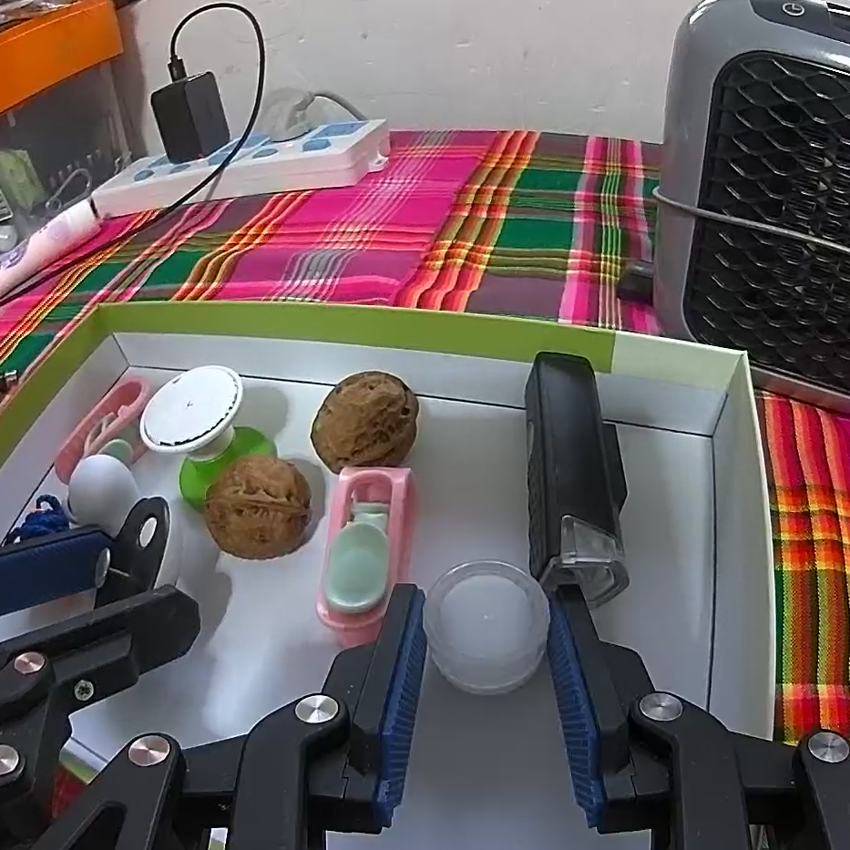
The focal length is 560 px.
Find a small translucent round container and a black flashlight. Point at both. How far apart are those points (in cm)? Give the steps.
Small translucent round container: at (486, 634), depth ≈ 11.3 cm
Black flashlight: at (572, 470), depth ≈ 12.8 cm
Gap across the image ≈ 3.9 cm
Depth gap = 12.8 − 11.3 = 1.5 cm
Straight-line distance = √(gap across the image² + depth gap²) = √(3.9² + 1.5²) = 4.2 cm
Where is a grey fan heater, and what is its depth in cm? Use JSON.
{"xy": [841, 206], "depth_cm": 11.9}
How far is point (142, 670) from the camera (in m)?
0.106
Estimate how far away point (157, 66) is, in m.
0.417
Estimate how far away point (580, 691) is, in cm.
8.5
